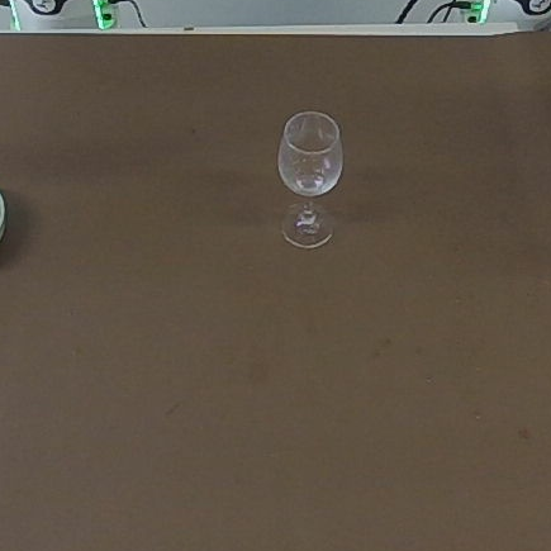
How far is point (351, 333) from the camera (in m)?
0.95
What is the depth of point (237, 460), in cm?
85.8
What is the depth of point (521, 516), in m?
0.83
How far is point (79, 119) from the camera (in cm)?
113.8
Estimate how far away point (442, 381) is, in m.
0.91
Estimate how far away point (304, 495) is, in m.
0.84
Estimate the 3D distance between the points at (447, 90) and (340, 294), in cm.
39.1
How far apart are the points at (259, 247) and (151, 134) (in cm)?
24.8
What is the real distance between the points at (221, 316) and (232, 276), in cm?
5.6
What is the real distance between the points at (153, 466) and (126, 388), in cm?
9.8
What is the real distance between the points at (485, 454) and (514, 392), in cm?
8.4
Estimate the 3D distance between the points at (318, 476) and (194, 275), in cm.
29.1
